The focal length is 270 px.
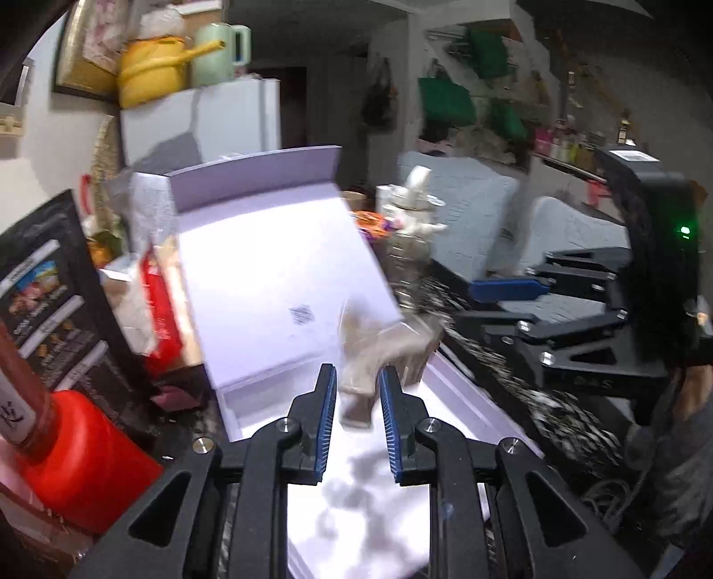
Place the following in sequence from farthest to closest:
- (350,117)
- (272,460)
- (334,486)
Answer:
(350,117), (334,486), (272,460)

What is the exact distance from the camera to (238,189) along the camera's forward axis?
30.3 centimetres

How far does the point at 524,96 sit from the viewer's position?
1.41 metres

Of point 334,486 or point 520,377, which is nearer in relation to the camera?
point 334,486

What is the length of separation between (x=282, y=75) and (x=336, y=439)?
3871 mm

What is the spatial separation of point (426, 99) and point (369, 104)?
1.906ft

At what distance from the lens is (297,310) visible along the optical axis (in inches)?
11.17

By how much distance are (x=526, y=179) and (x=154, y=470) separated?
2.62 meters

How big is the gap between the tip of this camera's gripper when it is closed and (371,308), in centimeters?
18.6

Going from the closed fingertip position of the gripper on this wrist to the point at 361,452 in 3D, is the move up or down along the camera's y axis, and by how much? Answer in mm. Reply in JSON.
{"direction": "down", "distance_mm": 115}

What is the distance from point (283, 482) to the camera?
6.1cm

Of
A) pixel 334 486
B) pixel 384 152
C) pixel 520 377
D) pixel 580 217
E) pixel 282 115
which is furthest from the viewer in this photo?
pixel 282 115

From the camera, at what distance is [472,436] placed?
0.25 meters

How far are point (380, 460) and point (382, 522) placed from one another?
65mm

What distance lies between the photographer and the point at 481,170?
2.204 feet

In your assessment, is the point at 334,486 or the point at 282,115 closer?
the point at 334,486

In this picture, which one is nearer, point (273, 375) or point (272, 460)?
point (272, 460)

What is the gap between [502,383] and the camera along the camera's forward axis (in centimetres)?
31.0

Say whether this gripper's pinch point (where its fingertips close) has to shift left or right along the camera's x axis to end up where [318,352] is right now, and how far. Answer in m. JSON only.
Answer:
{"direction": "left", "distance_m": 0.037}

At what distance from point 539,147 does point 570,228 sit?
131.8cm

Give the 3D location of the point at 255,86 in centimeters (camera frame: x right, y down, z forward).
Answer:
(-30.6, -66.3, 60.6)

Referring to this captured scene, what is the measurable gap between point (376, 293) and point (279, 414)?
0.18 metres

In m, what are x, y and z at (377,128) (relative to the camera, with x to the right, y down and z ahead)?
(0.190, -1.458, 1.963)

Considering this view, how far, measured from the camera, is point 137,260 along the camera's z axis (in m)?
0.25

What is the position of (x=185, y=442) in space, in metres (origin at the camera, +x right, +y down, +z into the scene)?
(-0.189, 0.158, 0.232)

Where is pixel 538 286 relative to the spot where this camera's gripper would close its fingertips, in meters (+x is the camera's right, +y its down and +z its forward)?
(0.123, -0.045, 0.023)

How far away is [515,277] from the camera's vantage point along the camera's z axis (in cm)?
16.8
